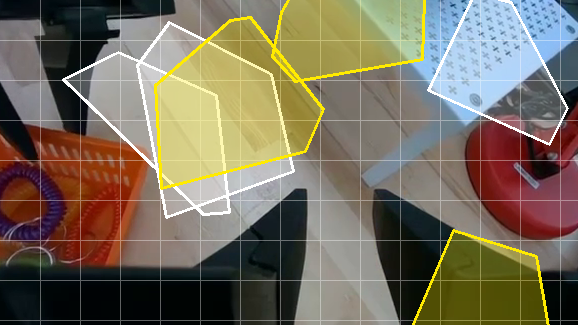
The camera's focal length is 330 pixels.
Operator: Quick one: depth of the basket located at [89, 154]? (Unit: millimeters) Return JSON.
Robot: {"answer_mm": 217}
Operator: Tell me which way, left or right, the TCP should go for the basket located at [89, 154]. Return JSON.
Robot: {"answer": "left"}
